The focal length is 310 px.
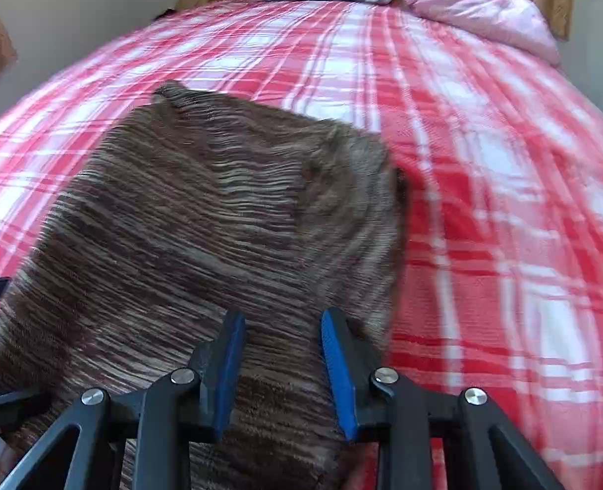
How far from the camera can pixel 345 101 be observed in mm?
291

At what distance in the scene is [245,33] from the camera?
530mm

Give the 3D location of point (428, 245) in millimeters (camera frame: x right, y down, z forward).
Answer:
(77, 1, 174)

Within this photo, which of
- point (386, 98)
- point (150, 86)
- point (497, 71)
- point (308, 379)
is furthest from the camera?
point (497, 71)

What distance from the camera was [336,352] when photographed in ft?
0.30

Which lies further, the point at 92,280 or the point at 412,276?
the point at 412,276

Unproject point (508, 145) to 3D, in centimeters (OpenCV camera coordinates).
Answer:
(21.9, -10.2, 25.4)

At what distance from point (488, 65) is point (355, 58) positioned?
315 mm

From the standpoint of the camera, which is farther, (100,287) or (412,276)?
(412,276)

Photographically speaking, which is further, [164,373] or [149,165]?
[149,165]

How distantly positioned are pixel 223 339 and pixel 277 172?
0.327 feet

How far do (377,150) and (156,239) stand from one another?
138 millimetres

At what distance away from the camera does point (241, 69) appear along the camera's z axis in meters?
0.36

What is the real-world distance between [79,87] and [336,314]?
635 mm

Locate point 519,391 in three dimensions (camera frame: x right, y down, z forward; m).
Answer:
(0.109, 0.072, 0.110)

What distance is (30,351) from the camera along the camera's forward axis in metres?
0.10

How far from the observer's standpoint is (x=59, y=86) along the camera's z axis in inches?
18.16

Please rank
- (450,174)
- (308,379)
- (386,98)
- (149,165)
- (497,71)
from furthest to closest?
(497,71), (386,98), (450,174), (149,165), (308,379)

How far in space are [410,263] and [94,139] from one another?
328 millimetres

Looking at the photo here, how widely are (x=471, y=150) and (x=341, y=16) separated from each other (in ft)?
2.21

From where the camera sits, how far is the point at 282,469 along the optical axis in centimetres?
9.0

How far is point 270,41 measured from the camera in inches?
18.56

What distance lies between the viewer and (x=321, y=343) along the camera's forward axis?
0.386ft
